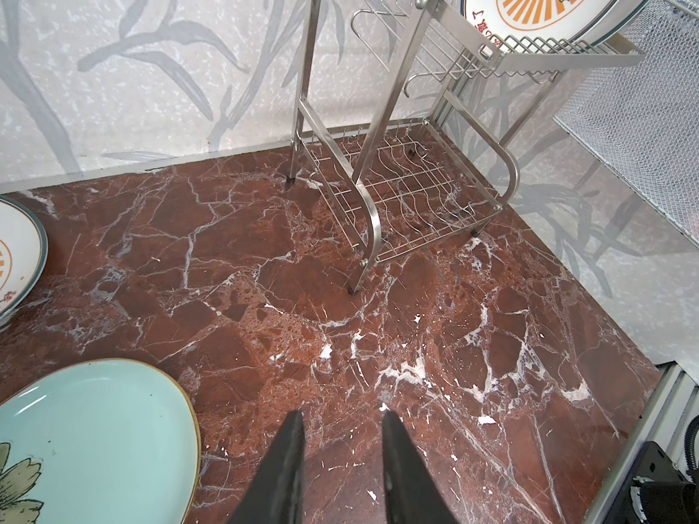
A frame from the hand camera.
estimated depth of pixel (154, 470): 28.3 cm.
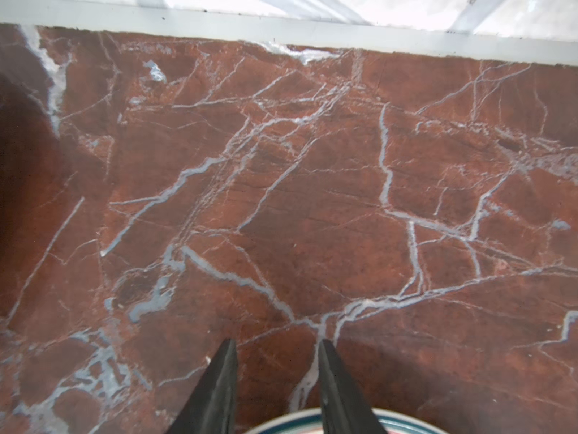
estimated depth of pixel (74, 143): 11.8 cm.
